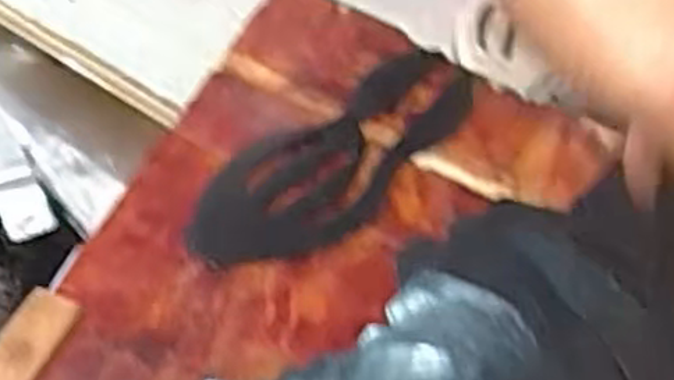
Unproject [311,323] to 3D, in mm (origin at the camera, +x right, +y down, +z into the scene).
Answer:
(-17, 87, 636)

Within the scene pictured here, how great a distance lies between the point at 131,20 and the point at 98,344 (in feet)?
1.422

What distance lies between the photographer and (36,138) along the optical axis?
3.994 ft

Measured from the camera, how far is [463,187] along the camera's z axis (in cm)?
73.4

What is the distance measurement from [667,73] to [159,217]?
1.527 ft

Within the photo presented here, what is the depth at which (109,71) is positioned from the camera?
0.896 m

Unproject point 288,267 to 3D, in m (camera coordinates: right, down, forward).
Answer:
(-0.033, 0.053, 0.662)

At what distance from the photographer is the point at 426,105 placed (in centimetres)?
77.2

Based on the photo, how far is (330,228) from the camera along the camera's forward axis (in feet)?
2.262

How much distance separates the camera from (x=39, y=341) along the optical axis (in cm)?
56.1

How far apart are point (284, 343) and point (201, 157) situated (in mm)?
154

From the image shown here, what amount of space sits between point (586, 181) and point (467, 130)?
0.312 feet

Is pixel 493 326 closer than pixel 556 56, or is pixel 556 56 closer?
pixel 556 56

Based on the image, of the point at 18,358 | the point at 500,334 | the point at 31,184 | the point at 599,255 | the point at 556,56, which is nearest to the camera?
the point at 556,56

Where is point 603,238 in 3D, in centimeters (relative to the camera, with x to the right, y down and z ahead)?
(17.9, 3.4, 69.5)

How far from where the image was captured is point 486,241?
67.1 centimetres

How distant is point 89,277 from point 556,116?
0.388 meters

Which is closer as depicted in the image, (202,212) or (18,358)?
(18,358)

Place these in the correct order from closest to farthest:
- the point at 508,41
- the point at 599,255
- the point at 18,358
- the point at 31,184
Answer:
the point at 18,358 < the point at 599,255 < the point at 508,41 < the point at 31,184

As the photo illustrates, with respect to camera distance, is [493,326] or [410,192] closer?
[493,326]

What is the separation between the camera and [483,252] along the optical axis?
26.19 inches

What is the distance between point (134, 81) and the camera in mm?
895

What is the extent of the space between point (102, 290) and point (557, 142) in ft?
1.206
